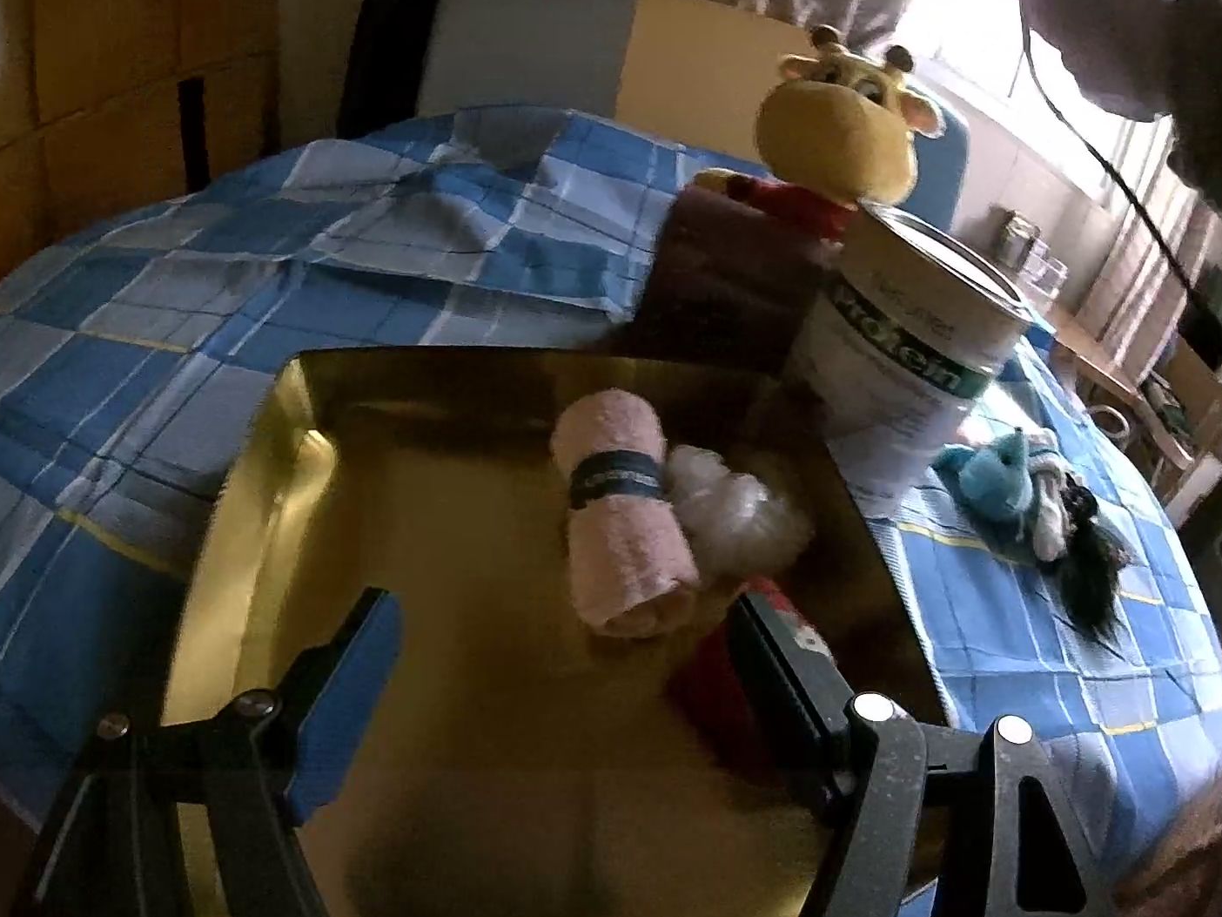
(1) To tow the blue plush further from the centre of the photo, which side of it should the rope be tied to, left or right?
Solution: right
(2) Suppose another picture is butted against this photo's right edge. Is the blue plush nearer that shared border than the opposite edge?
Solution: yes
